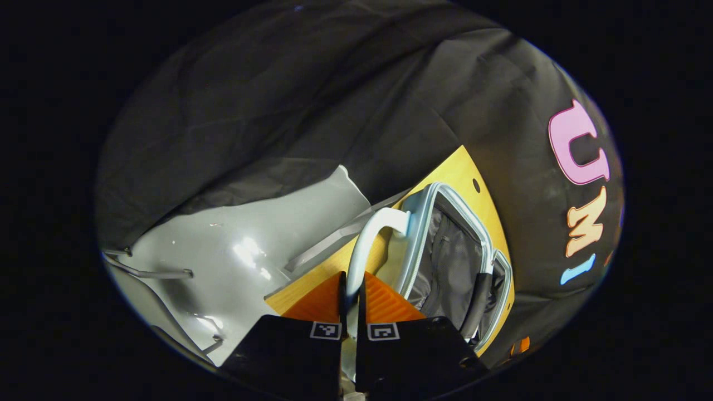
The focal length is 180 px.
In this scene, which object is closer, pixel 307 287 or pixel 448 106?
pixel 307 287

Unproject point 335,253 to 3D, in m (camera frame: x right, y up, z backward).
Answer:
(-0.020, -0.056, -0.169)

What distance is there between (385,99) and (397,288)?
2.277 feet

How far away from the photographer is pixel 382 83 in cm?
46.5

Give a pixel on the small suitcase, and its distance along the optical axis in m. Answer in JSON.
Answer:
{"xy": [419, 234], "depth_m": 0.153}

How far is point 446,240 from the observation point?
8.62 inches

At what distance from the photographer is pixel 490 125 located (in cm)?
42.7

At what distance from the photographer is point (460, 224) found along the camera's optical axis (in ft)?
0.79

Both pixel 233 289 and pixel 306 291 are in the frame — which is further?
pixel 233 289

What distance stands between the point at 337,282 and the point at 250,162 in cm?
57.1

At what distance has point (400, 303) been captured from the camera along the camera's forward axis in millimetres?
87

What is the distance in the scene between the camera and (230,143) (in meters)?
0.36

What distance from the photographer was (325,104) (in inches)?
17.50

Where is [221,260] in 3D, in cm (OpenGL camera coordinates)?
(-59.8, -29.1, -58.9)

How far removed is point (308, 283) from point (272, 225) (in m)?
0.71

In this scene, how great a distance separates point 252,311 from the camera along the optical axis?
1.864 feet

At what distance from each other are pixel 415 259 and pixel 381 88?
2.035ft

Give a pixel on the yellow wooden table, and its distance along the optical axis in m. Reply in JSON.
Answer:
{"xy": [462, 167], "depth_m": 0.474}

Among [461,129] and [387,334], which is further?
[461,129]
